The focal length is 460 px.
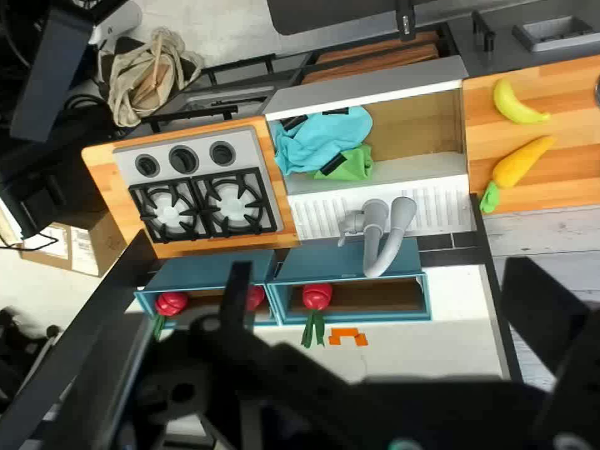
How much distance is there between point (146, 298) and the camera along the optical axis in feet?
3.095

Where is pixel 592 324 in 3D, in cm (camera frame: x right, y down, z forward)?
(6.8, 2.3, 10.7)

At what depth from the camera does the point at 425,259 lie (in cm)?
80.9

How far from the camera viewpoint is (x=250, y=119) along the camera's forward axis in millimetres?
837

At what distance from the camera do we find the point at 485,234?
725mm

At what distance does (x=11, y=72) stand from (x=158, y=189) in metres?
0.640

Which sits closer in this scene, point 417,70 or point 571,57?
point 571,57

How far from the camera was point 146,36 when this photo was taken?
1.380 meters

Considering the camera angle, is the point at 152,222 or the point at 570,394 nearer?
the point at 570,394

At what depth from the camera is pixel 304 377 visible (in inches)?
3.49

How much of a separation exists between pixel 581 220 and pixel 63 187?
132.9cm

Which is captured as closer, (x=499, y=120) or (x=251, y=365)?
(x=251, y=365)

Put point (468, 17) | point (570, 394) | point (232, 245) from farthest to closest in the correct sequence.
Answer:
point (468, 17) > point (232, 245) > point (570, 394)

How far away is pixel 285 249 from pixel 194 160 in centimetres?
25.6

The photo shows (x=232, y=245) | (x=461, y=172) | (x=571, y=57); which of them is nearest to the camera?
(x=571, y=57)

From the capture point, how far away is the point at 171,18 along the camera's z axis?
133.4 centimetres

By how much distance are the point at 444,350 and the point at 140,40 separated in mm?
1217

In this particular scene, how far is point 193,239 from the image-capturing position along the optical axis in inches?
39.19

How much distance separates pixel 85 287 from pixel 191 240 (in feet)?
2.694

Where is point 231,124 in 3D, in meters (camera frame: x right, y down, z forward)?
(-0.127, -0.187, 0.853)

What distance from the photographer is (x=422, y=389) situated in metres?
0.092

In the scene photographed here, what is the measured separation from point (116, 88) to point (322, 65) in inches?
26.20

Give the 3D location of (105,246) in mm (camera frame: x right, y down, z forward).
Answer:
(-599, 67, 1418)
